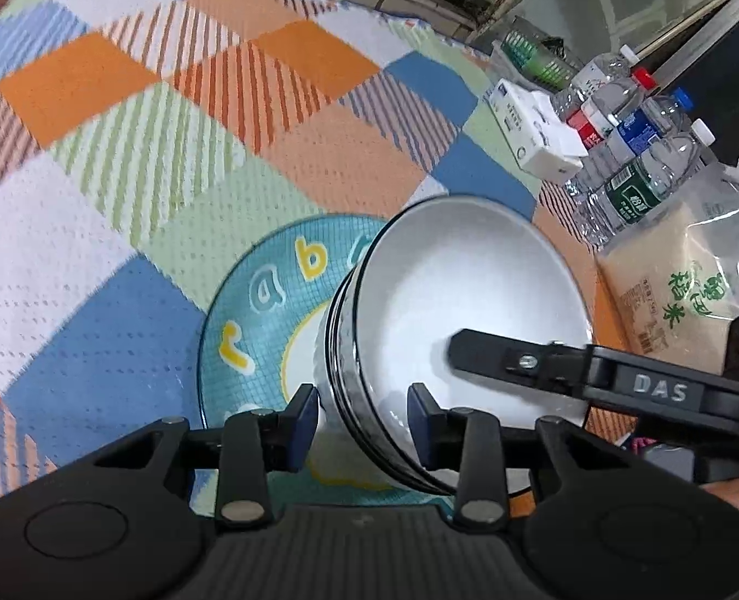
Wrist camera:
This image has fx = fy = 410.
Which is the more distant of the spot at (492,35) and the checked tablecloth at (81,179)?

the spot at (492,35)

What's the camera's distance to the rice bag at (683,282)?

0.337 meters

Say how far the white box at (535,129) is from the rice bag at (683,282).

0.256 meters

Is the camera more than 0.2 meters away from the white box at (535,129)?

yep

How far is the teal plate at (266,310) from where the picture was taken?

0.207 meters

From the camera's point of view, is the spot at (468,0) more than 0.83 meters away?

yep

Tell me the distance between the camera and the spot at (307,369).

0.214 meters

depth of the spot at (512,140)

0.483 meters

